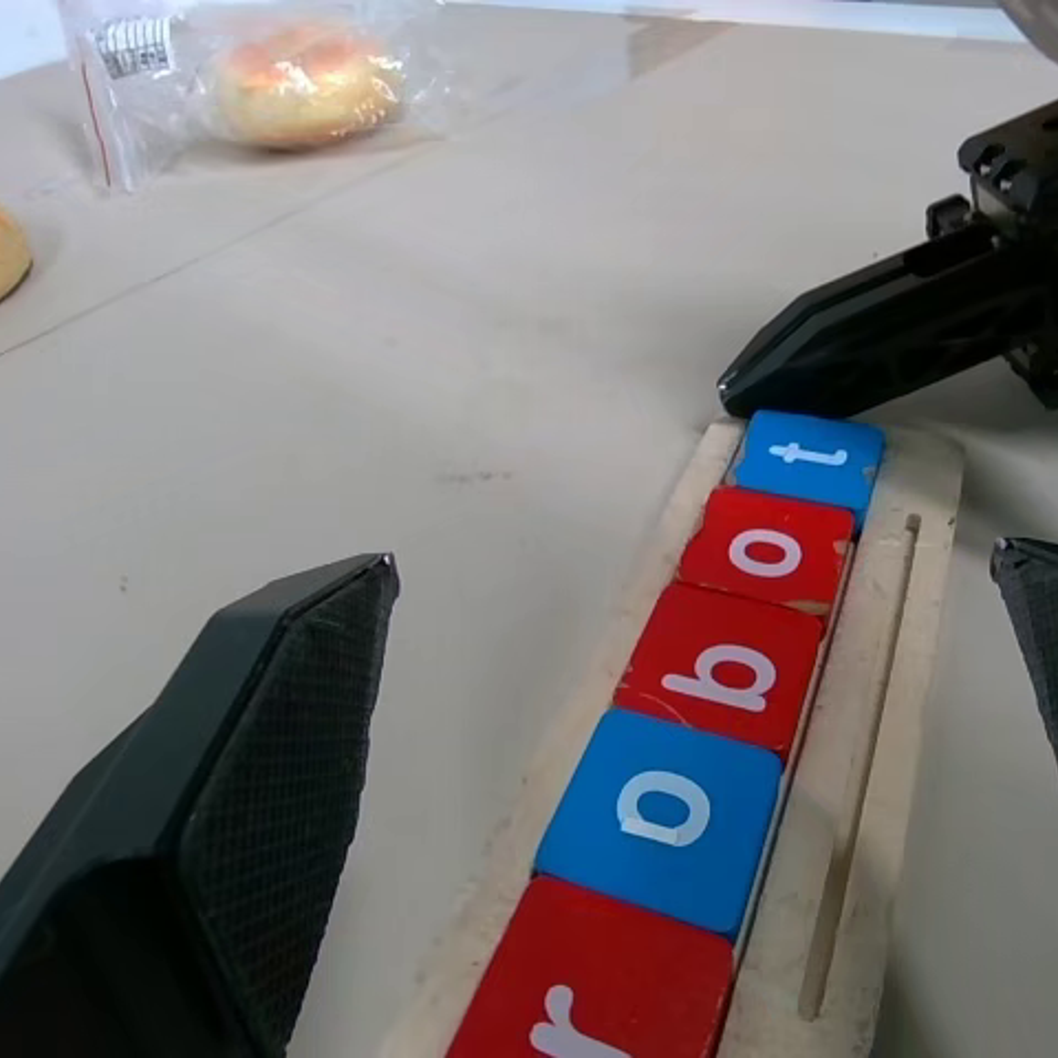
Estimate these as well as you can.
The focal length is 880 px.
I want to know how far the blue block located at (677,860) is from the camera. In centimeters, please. Around 11.4 centimeters.
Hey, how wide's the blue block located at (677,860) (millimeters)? 27 millimeters, roughly.
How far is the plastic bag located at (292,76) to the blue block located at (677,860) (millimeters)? It's about 345 millimeters.
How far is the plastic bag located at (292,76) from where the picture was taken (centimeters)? 34.0 centimeters from the camera.
